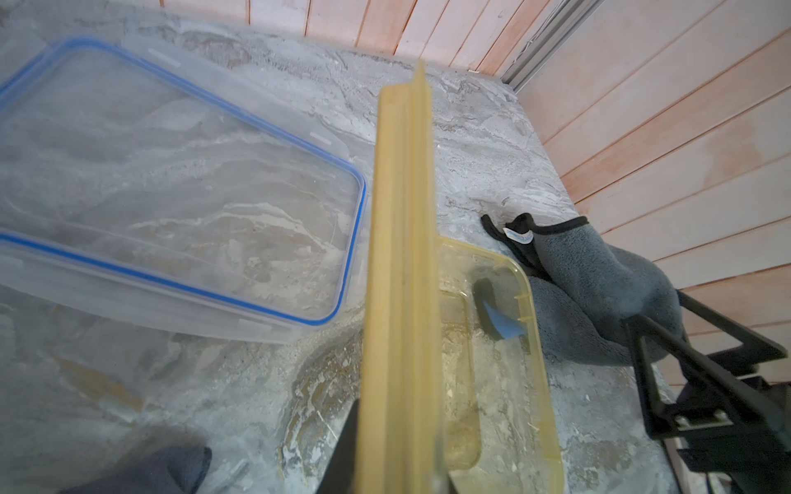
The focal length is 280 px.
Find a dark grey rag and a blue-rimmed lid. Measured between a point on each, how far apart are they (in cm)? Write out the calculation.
Dark grey rag: at (594, 283), depth: about 26.4 cm
Blue-rimmed lid: at (157, 189), depth: about 19.1 cm
Difference in the image plane: about 36.3 cm
Depth difference = 26.4 - 19.1 = 7.3 cm
Straight-line distance = sqrt(difference in the image plane^2 + depth difference^2) = sqrt(36.3^2 + 7.3^2) = 37.0 cm
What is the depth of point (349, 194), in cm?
26.4
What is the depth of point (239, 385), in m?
0.174
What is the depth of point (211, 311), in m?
0.181
